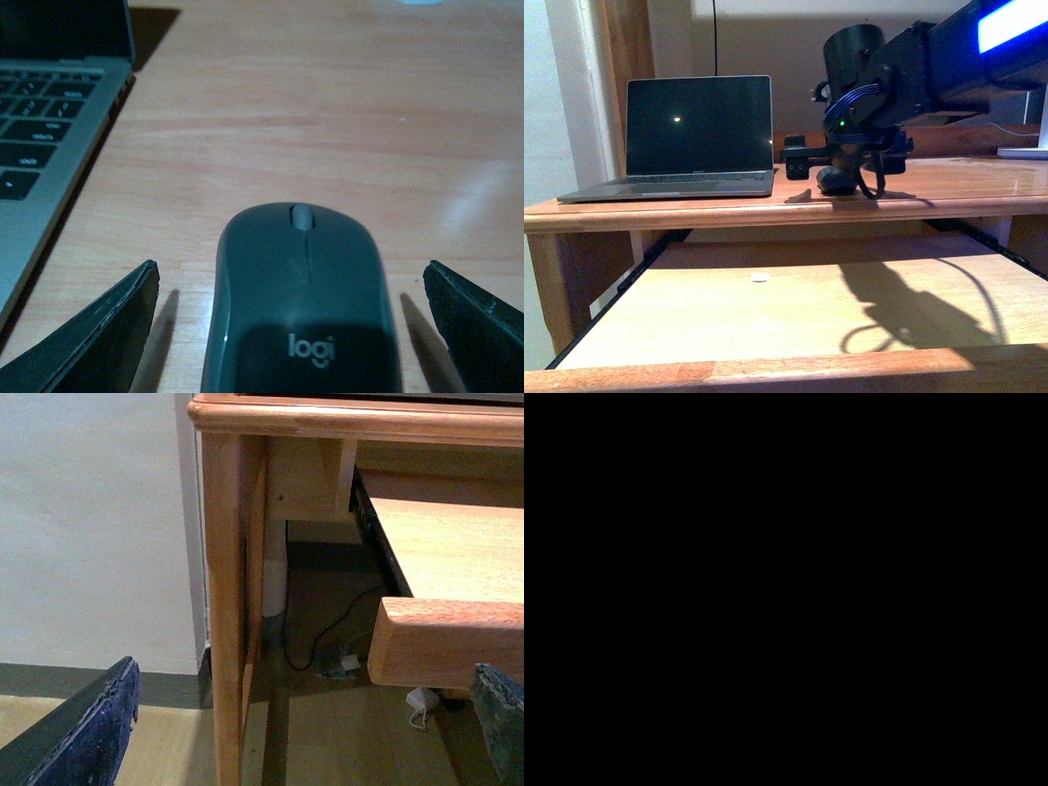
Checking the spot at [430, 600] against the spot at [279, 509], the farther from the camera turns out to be the spot at [279, 509].
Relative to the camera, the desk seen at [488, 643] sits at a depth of 20.2 cm.
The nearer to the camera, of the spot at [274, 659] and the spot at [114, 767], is the spot at [114, 767].
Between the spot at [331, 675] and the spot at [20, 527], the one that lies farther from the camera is the spot at [331, 675].
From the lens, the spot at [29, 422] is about 67.3 cm away.
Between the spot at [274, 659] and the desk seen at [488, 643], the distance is 97.1 cm.
